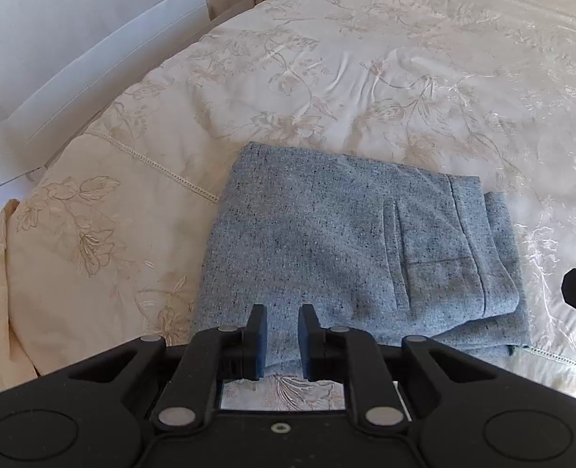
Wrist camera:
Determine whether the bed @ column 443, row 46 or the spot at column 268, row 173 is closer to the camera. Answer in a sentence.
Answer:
Of the two, the bed @ column 443, row 46 and the spot at column 268, row 173, the one nearest the camera is the spot at column 268, row 173.
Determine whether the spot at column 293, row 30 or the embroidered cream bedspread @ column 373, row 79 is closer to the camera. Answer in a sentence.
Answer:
Of the two, the spot at column 293, row 30 and the embroidered cream bedspread @ column 373, row 79, the one nearest the camera is the embroidered cream bedspread @ column 373, row 79.
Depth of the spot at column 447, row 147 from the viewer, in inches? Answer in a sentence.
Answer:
The spot at column 447, row 147 sits 16 in from the camera.
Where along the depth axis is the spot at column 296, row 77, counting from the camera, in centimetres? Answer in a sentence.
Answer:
The camera sees the spot at column 296, row 77 at a depth of 49 cm.
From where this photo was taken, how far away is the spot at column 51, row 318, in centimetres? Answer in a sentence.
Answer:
The spot at column 51, row 318 sits 28 cm from the camera.
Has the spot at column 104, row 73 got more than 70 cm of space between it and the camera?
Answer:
Yes.
